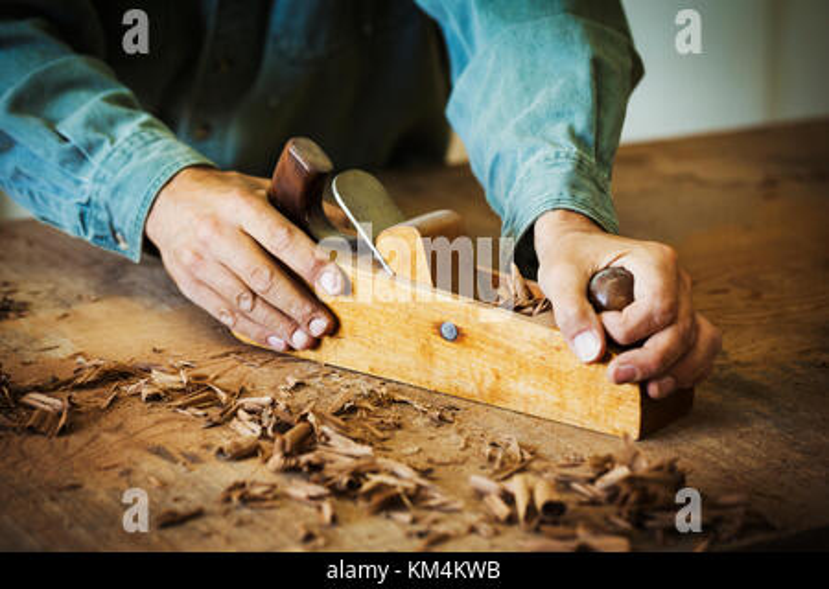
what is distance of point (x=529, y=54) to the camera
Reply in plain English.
Point (x=529, y=54) has a depth from the camera of 0.976 meters.
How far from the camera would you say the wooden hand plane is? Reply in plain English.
Along the camera's viewing axis, the wooden hand plane is 0.830 meters out.
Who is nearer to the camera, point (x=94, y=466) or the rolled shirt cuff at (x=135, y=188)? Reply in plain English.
Between point (x=94, y=466) and the rolled shirt cuff at (x=135, y=188), the one more in the foreground is point (x=94, y=466).
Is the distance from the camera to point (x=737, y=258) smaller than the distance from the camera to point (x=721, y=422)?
No
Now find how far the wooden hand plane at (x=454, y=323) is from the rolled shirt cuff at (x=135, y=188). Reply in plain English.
The Euclidean distance from the rolled shirt cuff at (x=135, y=188) to the wooden hand plane at (x=454, y=323) measures 0.261 meters.
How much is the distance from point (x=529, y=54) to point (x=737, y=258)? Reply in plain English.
Going straight from point (x=529, y=54) to point (x=737, y=258) covers 0.260 meters.
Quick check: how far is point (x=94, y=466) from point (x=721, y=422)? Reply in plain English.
In the real scene, point (x=94, y=466) and point (x=721, y=422) are separated by 0.377 meters, point to point.
